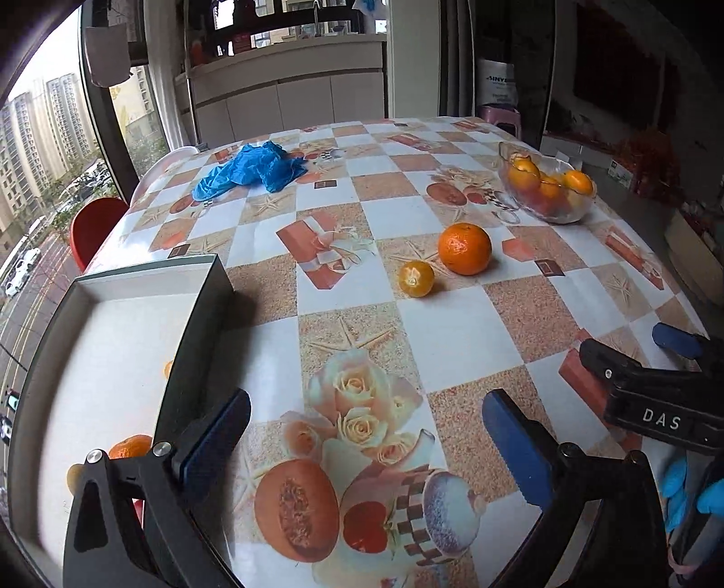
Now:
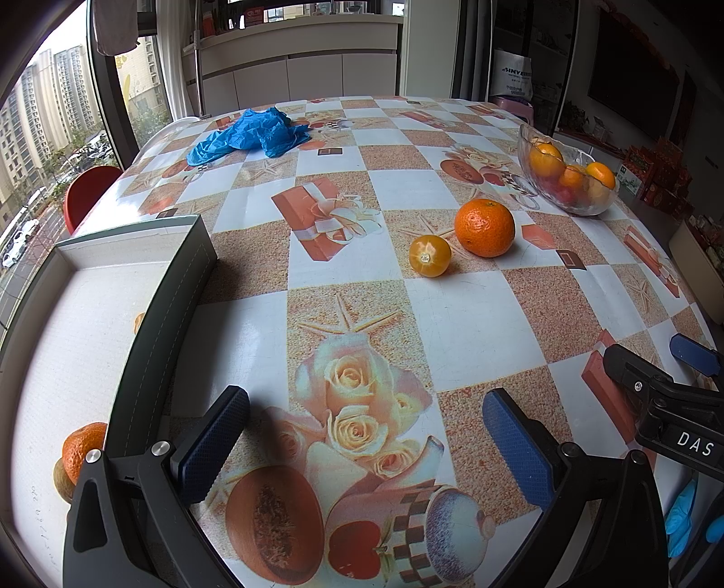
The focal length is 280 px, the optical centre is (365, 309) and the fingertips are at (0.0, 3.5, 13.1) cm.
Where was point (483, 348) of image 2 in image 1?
[465, 354]
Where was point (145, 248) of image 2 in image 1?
[165, 283]
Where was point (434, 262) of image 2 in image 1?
[419, 285]
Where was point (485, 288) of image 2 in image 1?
[467, 303]
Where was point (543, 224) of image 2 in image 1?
[523, 237]
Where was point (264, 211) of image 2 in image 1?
[270, 245]
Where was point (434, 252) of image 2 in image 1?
[419, 275]
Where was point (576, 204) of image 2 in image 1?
[555, 213]
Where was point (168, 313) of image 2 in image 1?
[198, 342]
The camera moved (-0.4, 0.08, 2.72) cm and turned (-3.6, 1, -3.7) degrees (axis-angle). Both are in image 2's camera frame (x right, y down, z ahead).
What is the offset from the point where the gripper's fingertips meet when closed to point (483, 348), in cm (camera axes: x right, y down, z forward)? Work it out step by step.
In image 1: (465, 354)
Lens distortion: small
Without the rotation = (465, 354) rotated by (3.6, -1, 3.7) degrees = (456, 342)
Disparity in x = 456 − 483 = -27 px
Pixels from centre = 456 − 365 = 91 px
Depth = (focal length × move right − pixels from centre × move ahead) ÷ disparity = (280 × (-0.4) − 91 × 2.72) ÷ (-27) = (-112 − 247.52) ÷ (-27) = -359.52 ÷ (-27) = 13.3 cm
Right of the camera ≈ 6.0 cm
Down from the camera ≈ 2.0 cm
From the fingertips = (right, down, depth) − fingertips = (6.0, 2.0, 13.3) − (0.0, 3.5, 13.1) = (6.0, -1.5, 0.2) cm
If I closed now, would that point be between the fingertips? no
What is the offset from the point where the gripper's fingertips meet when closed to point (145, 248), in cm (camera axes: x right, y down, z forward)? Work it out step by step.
In image 1: (165, 283)
Lens distortion: too large to triangulate
Depth by eye ≈ 15.1 cm
Right of the camera ≈ -15.7 cm
Down from the camera ≈ -4.3 cm
From the fingertips = (right, down, depth) − fingertips = (-15.7, -4.3, 15.1) − (0.0, 3.5, 13.1) = (-15.7, -7.8, 2.0) cm
If I closed now, would that point be between the fingertips? no
